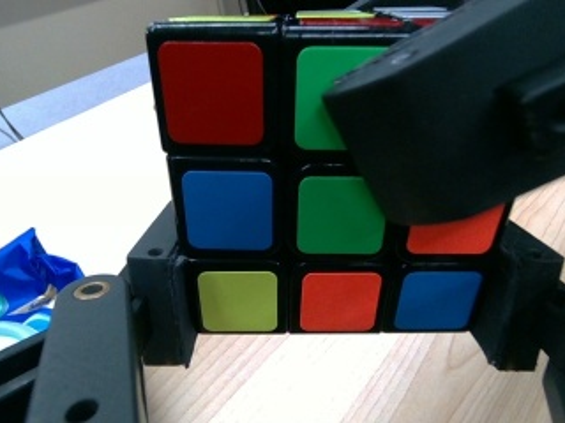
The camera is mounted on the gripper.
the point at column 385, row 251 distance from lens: 0.075 meters.
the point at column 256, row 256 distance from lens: 0.077 meters.
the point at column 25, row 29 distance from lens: 1.277 meters.
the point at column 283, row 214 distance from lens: 0.072 meters.
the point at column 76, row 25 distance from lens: 1.383 meters.
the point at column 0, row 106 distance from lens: 1.328 meters.
